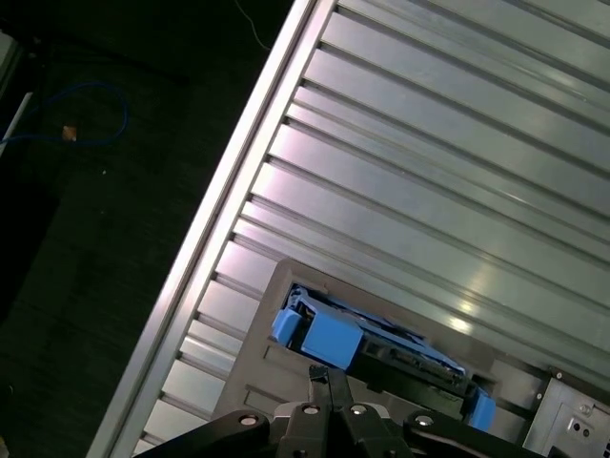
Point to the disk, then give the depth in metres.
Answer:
(329, 338), 0.191 metres

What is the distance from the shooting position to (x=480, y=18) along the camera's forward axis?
35.6cm

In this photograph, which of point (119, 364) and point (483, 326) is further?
point (119, 364)

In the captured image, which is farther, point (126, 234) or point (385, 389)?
point (126, 234)

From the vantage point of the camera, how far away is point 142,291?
1133 millimetres

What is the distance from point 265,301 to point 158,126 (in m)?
0.995

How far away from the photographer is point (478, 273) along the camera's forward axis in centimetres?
35.3

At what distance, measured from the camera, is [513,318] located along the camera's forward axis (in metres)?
0.353

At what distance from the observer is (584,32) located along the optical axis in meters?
0.358

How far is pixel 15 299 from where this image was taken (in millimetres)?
1125

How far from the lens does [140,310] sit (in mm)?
1131

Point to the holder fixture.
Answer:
(255, 366)

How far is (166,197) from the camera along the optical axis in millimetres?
1145

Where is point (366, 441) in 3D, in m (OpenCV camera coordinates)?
(0.015, 0.051, 0.093)

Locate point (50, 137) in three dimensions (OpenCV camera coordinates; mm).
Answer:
(-783, -295, 1148)

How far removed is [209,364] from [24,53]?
1.217m

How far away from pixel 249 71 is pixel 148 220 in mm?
554

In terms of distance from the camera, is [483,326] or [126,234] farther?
[126,234]

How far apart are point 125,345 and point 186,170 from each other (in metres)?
0.561
